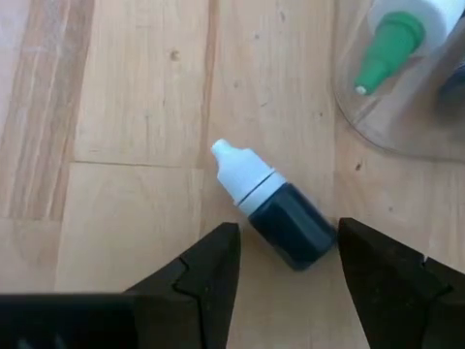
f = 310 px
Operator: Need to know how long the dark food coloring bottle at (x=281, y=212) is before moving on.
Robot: 5cm.
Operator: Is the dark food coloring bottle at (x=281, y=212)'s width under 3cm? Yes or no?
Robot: Yes.
